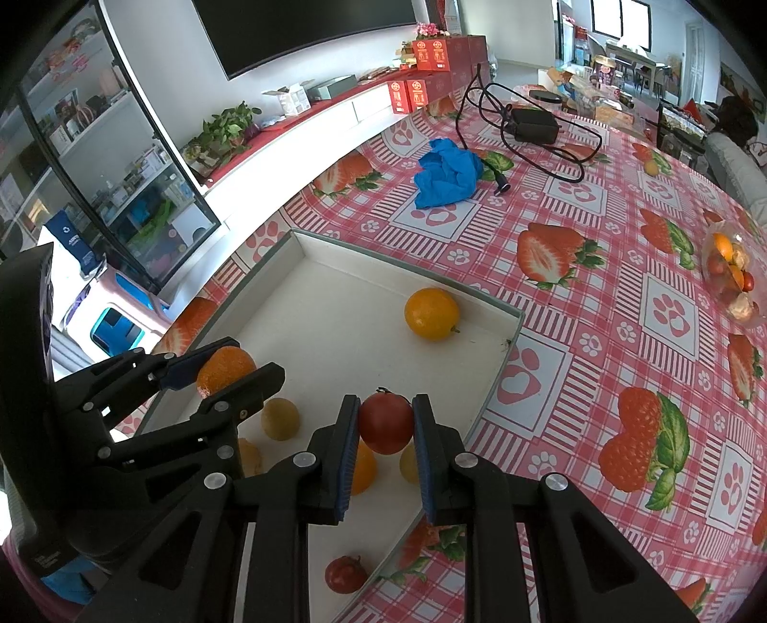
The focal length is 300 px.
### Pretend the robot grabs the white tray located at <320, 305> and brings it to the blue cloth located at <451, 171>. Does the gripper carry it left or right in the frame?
Right.

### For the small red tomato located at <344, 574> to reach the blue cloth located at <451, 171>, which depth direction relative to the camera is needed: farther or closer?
Farther.

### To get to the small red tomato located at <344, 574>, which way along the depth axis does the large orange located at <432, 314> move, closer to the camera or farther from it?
Closer.

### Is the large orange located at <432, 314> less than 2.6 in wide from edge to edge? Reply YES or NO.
YES.

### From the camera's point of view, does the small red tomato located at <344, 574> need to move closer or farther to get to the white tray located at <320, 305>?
Farther.

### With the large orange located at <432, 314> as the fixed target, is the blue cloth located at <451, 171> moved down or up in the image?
Down.

